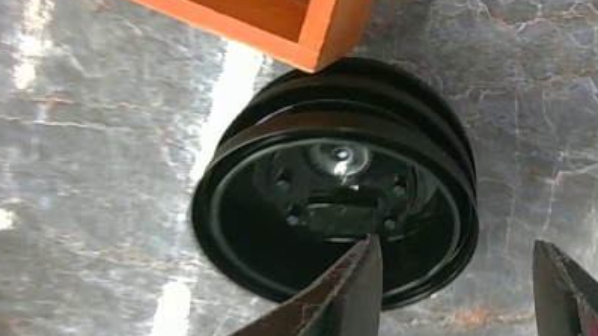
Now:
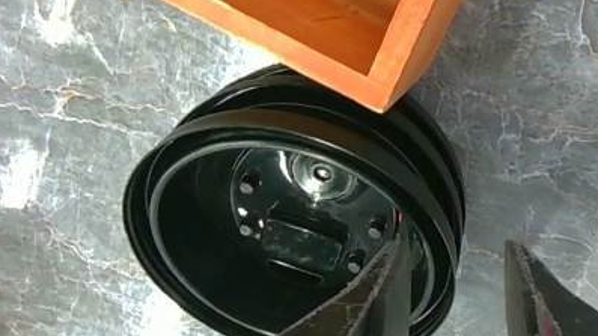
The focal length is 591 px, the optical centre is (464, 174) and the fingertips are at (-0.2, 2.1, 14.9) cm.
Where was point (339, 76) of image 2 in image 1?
[277, 46]
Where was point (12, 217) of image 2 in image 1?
[7, 220]
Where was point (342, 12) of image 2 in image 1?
[281, 2]
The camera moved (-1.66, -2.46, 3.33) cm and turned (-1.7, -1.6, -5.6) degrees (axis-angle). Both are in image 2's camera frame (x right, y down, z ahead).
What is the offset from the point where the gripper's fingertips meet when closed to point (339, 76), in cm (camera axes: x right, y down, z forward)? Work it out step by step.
Match in image 1: (277, 46)
Lens distortion: small
With the camera's turn undone = (277, 46) rotated by (1.7, 1.6, 5.6) degrees = (308, 12)
Parallax in y = 12 − 76 = -64 px
Pixels from centre = 12 − 174 = -162 px
Depth = (focal length × move down − pixels from centre × move ahead) ÷ parallax = (591 × (-2.46) − (-162) × 3.33) ÷ (-64) = (-1453.86 − (-539.46)) ÷ (-64) = -914.4 ÷ (-64) = 14.3 cm
Right of the camera = (x − centre x) × depth ÷ focal length = (339 − 464) × 14.3 ÷ 591 = -3.0 cm
Down from the camera = (y − centre y) × depth ÷ focal length = (76 − 174) × 14.3 ÷ 591 = -2.4 cm
Offset = (right, down, depth) − fingertips = (-3.0, -2.4, 14.3) − (-0.2, 2.1, 14.9) = (-2.8, -4.5, -0.6) cm
Between the fingers? no
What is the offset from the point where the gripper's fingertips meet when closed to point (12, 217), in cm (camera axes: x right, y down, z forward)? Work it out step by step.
Match in image 1: (7, 220)
Lens distortion: small
With the camera's turn undone = (7, 220) rotated by (1.7, 1.6, 5.6) degrees = (32, 159)
Parallax in y = 159 − 217 = -58 px
Pixels from centre = 159 − 174 = -15 px
Depth = (focal length × move down − pixels from centre × move ahead) ÷ parallax = (591 × (-2.46) − (-15) × 3.33) ÷ (-58) = (-1453.86 − (-49.95)) ÷ (-58) = -1403.91 ÷ (-58) = 24.2 cm
Right of the camera ≈ -18.8 cm
Down from the camera ≈ 1.8 cm
Offset = (right, down, depth) − fingertips = (-18.8, 1.8, 24.2) − (-0.2, 2.1, 14.9) = (-18.6, -0.3, 9.3) cm
Between the fingers? no
